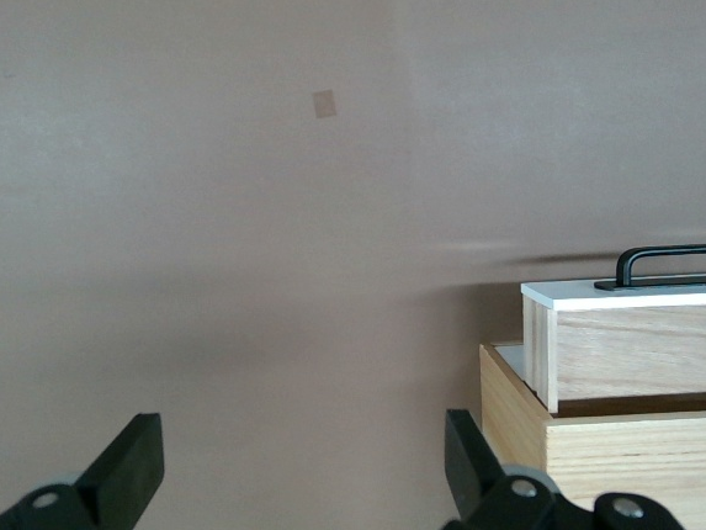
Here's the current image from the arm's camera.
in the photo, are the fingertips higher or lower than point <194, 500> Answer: Higher
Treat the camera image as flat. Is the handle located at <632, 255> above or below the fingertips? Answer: Above
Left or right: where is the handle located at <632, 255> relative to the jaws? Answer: Right
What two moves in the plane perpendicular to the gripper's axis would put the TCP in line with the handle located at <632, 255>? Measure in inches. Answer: Right: 10.4 inches / up: 1.1 inches
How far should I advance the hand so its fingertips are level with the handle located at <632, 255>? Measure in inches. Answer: Roughly 9.8 inches
